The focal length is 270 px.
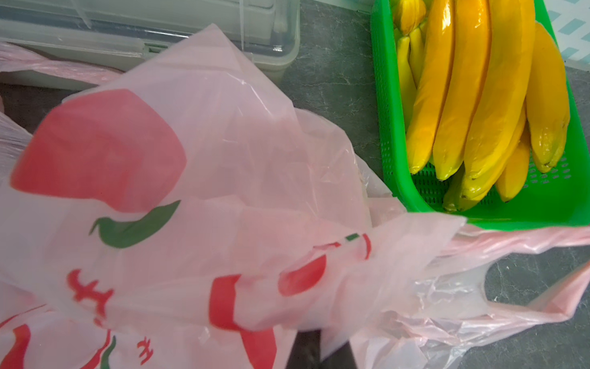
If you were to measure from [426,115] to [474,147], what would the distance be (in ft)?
0.187

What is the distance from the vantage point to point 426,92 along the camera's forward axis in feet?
0.921

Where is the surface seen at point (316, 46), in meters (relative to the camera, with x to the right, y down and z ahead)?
(0.032, -0.183, 0.381)

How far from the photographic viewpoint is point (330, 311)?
88 mm

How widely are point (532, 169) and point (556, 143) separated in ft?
0.329

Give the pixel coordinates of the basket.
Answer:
(584, 183)

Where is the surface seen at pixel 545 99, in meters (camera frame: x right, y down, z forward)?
(0.266, -0.085, 0.264)

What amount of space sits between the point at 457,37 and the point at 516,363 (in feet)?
1.241

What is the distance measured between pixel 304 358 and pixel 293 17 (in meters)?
0.231

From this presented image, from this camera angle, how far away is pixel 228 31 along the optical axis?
20.8 centimetres

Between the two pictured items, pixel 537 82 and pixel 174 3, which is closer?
pixel 174 3

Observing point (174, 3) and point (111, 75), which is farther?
point (111, 75)

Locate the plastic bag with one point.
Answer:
(179, 200)

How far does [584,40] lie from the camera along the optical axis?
48.5cm

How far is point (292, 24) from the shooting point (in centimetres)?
23.0

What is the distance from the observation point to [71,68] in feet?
0.760

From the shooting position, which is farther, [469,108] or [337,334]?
[469,108]

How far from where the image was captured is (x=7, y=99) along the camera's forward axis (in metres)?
0.281

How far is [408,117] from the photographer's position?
329 mm
